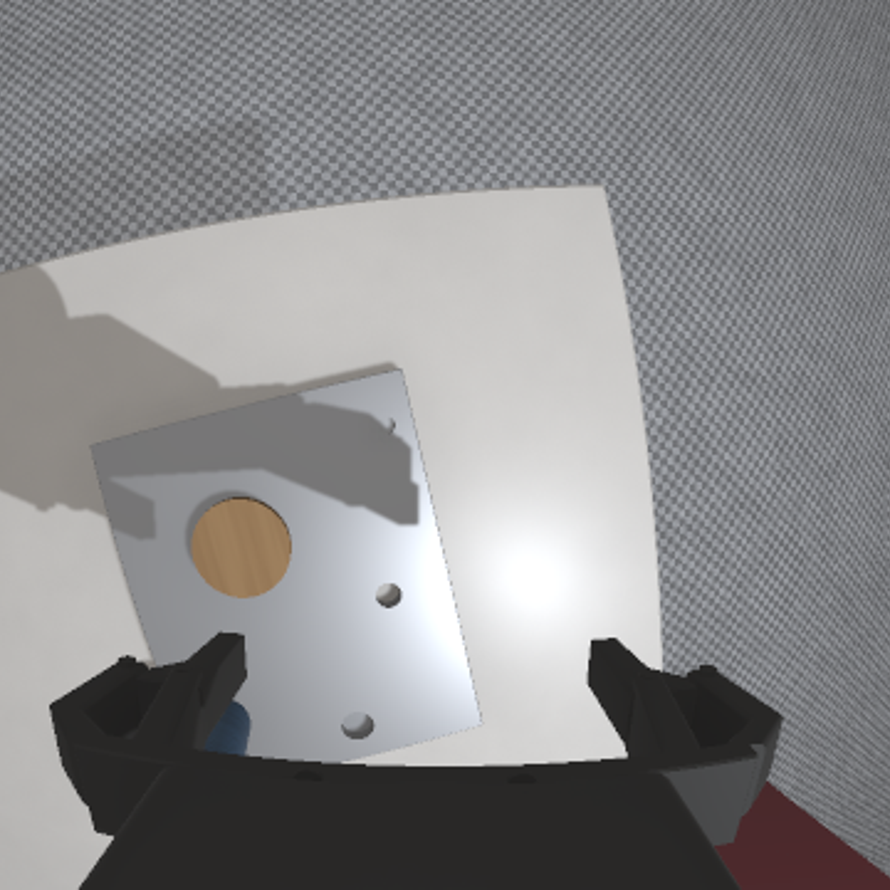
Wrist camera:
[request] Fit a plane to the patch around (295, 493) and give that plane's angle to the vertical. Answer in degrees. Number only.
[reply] 90
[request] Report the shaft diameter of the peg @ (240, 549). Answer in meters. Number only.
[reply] 0.04
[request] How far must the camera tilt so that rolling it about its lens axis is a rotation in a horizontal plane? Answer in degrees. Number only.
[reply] 12
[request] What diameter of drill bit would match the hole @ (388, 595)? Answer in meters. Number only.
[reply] 0.01
